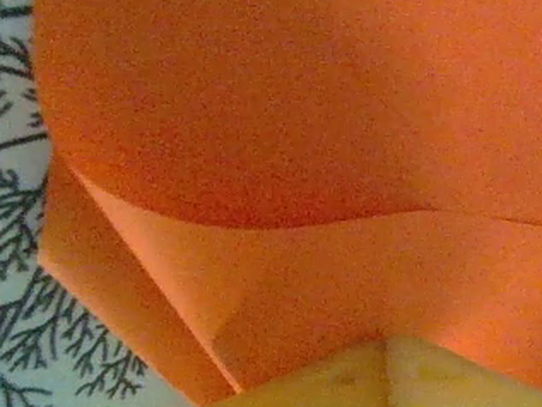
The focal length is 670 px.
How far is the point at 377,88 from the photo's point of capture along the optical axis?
0.077 metres

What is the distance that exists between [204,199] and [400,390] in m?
0.031

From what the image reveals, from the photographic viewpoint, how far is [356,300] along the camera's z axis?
0.088 metres

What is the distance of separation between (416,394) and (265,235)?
0.024 metres

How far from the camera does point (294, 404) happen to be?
7.6 centimetres

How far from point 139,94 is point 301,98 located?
18 millimetres

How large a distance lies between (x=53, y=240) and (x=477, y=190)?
0.181ft

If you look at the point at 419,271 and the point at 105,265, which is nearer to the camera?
the point at 105,265

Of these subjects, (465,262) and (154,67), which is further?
(465,262)

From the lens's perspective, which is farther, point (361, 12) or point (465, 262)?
point (465, 262)

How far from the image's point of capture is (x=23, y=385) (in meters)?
0.072

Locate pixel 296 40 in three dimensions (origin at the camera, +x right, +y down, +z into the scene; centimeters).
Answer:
(0.3, -1.7, 7.0)

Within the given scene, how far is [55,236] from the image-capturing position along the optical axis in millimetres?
67

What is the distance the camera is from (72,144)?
0.211 ft

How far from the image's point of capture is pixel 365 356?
0.281ft

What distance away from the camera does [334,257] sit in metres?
0.084

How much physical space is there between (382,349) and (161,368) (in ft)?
0.091

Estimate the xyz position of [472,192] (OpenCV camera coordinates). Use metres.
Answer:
(0.028, -0.001, 0.091)

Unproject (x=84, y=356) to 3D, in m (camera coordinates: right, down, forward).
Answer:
(-0.019, 0.015, 0.074)

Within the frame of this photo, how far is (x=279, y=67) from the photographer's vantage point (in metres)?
0.071
